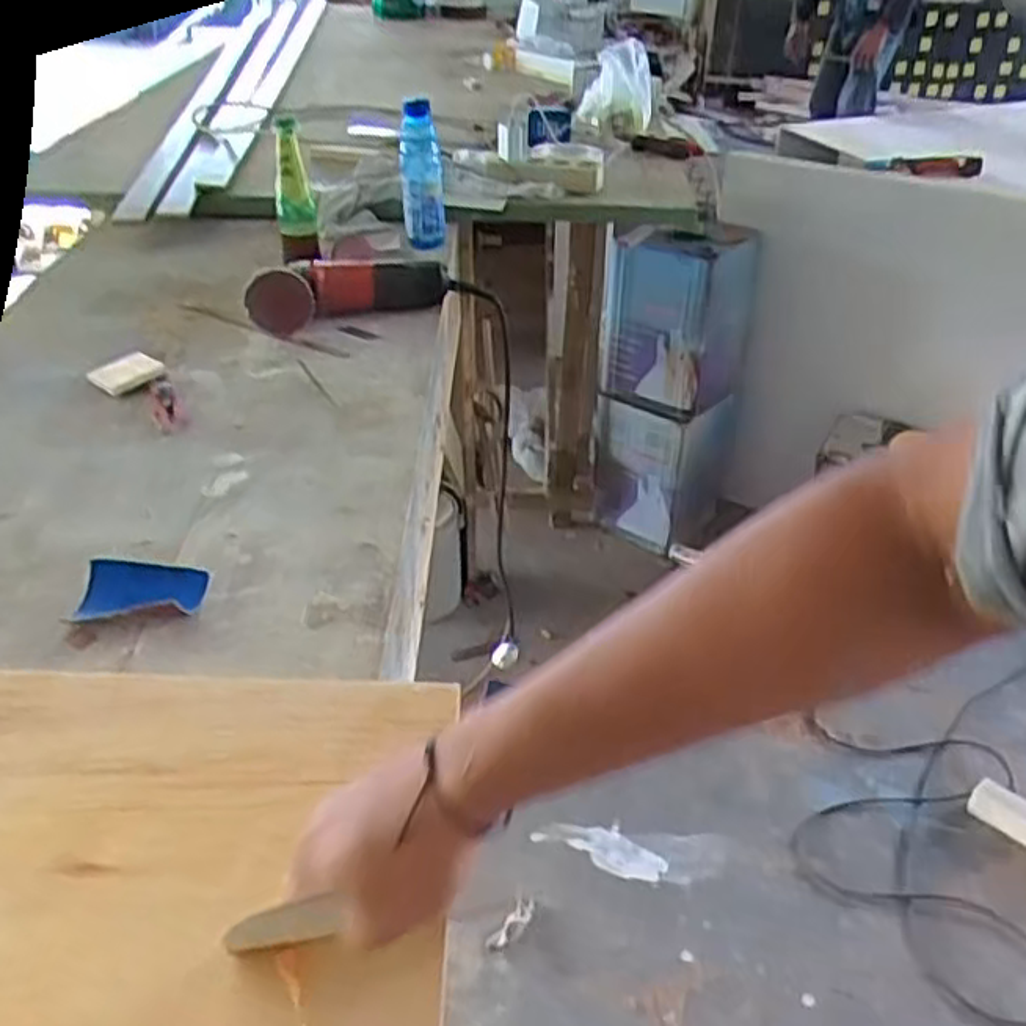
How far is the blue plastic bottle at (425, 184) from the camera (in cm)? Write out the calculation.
Edges: (413, 98), (427, 251)
Physical size ~ 24.1 cm
Apparent size = sqrt((427 - 413)**2 + (251 - 98)**2) = 154 px
Focal length ~ 940 px
Distance from the camera = focal length * physical size / apparent size = 940 * 24.1 / 154 = 147.1 cm
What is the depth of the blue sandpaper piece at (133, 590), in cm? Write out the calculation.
Edges: (84, 590), (207, 590)
Physical size ~ 10.4 cm
Apparent size = 207 - 84 = 123 px
Distance from the camera = focal length * physical size / apparent size = 940 * 10.4 / 123 = 79.5 cm
